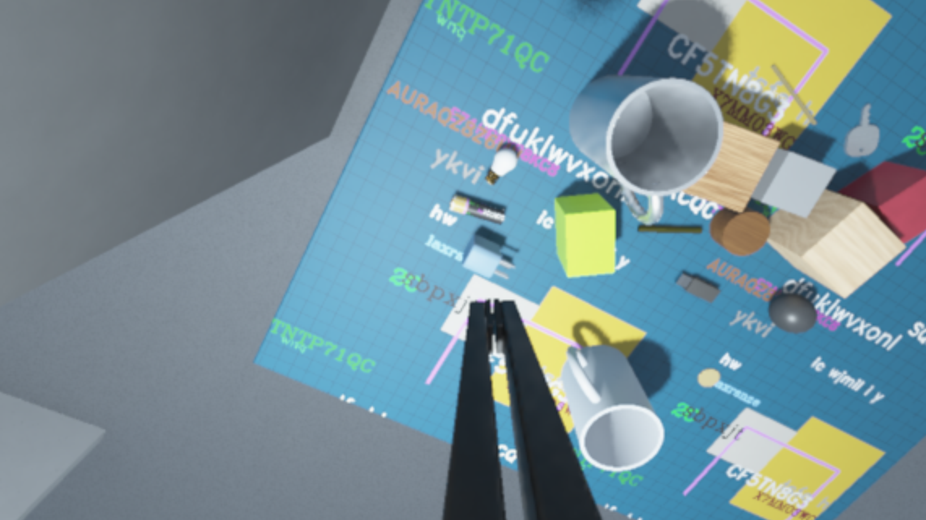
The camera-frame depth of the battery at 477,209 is 39.9 centimeters.
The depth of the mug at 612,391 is 39.9 centimeters.
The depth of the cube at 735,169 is 34.4 centimeters.
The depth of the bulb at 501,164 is 38.1 centimeters.
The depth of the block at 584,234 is 37.0 centimeters.
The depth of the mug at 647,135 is 38.9 centimeters.
